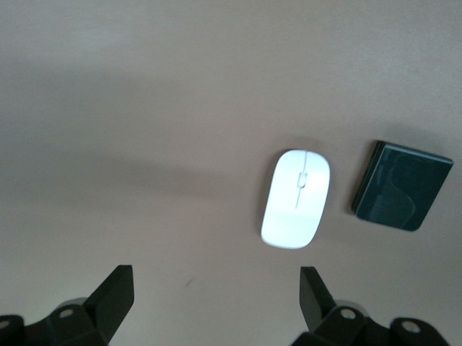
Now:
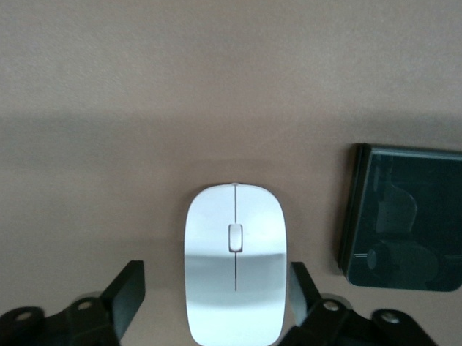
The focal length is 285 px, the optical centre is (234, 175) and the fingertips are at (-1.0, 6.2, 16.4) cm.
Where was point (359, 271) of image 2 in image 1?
[363, 212]
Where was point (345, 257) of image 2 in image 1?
[356, 204]
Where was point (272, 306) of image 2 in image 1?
[312, 220]
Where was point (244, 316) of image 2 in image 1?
[296, 223]
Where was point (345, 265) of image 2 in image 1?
[356, 207]
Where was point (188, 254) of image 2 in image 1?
[273, 184]
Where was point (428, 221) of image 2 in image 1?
[407, 190]
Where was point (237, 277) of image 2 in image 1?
[298, 200]
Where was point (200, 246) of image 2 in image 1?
[281, 181]
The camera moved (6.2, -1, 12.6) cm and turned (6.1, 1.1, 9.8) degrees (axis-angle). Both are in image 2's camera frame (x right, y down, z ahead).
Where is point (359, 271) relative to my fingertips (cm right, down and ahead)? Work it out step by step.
In image 1: (363, 212)
Lens distortion: small
Without the rotation = (363, 212) rotated by (-6.1, -1.1, -9.8) degrees = (365, 220)
Parallax in y = 220 − 271 = -51 px
Pixels from centre = 220 − 175 = 45 px
Depth = (focal length × move down − pixels from centre × move ahead) / parallax = (285 × (-1) − 45 × 12.6) / (-51) = (-285 − 567) / (-51) = -852 / (-51) = 16.7 cm
Right of the camera = (x − centre x) × depth / focal length = (359 − 234) × 16.7 / 285 = 7.3 cm
Down from the camera = (y − centre y) × depth / focal length = (271 − 175) × 16.7 / 285 = 5.6 cm
From the fingertips = (right, down, depth) − fingertips = (7.3, 5.6, 16.7) − (-1.0, 6.2, 16.4) = (8.3, -0.6, 0.3) cm
If I closed now, would that point be between the fingertips? no
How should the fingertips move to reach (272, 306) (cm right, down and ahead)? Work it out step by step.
In image 1: (312, 220)
Lens distortion: small
Without the rotation = (312, 220) rotated by (-6.1, -1.1, -9.8) degrees = (317, 237)
Parallax in y = 237 − 306 = -69 px
Pixels from centre = 237 − 175 = 62 px
Depth = (focal length × move down − pixels from centre × move ahead) / parallax = (285 × (-1) − 62 × 12.6) / (-69) = (-285 − 781.2) / (-69) = -1066.2 / (-69) = 15.5 cm
Right of the camera = (x − centre x) × depth / focal length = (272 − 234) × 15.5 / 285 = 2.1 cm
Down from the camera = (y − centre y) × depth / focal length = (306 − 175) × 15.5 / 285 = 7.1 cm
From the fingertips = (right, down, depth) − fingertips = (2.1, 7.1, 15.5) − (-1.0, 6.2, 16.4) = (3.1, 0.9, -0.9) cm
If I closed now, would that point be between the fingertips? maybe
